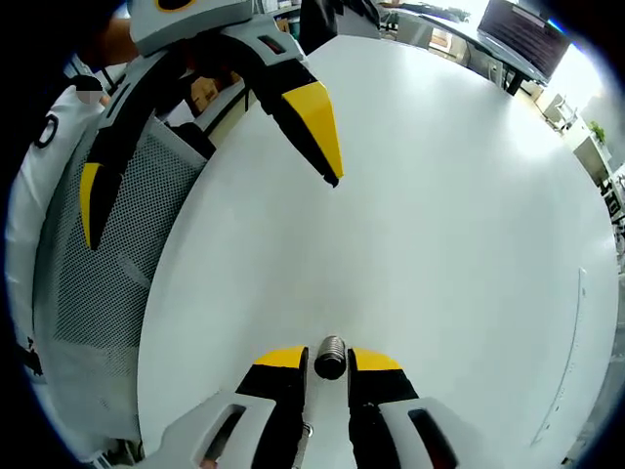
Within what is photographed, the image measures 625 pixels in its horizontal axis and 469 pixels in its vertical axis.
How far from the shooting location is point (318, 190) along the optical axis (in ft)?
0.580

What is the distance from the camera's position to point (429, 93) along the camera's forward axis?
0.215 meters

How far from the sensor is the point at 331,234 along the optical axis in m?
0.165

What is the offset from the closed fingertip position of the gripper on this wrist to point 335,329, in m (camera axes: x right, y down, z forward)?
(0.006, -0.002, 0.021)

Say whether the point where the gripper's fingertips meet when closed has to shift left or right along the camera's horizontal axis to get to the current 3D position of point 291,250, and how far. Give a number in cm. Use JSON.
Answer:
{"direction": "left", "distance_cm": 2.8}

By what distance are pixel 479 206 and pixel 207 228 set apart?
0.272 meters

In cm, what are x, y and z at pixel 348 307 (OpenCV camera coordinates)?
(2.0, 4.3, 15.0)

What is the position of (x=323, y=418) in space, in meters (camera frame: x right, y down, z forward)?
(0.002, 0.136, 0.127)

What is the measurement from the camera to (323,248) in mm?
163

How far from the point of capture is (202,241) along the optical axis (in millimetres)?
172

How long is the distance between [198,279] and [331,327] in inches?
4.87

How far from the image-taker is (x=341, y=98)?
0.213 metres

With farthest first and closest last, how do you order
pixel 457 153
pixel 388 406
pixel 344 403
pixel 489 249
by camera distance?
pixel 457 153
pixel 489 249
pixel 344 403
pixel 388 406

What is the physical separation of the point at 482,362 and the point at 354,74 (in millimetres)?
398

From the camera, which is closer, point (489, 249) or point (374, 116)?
point (489, 249)

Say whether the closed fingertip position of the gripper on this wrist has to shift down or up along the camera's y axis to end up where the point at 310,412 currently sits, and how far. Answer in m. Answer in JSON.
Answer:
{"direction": "down", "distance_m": 0.069}

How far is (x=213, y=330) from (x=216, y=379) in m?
0.046

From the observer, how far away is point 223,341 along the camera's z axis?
148 mm

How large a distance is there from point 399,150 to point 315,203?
0.347 ft

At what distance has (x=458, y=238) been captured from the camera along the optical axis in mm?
157

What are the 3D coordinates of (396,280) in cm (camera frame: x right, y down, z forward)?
(5.9, 2.4, 15.3)

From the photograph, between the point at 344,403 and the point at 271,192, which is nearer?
the point at 344,403

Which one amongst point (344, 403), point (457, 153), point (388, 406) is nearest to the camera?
point (388, 406)

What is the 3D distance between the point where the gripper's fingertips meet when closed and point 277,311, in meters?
0.049

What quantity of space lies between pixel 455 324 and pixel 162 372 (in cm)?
28.6

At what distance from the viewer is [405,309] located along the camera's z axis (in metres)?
0.146

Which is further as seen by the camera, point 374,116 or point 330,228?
point 374,116
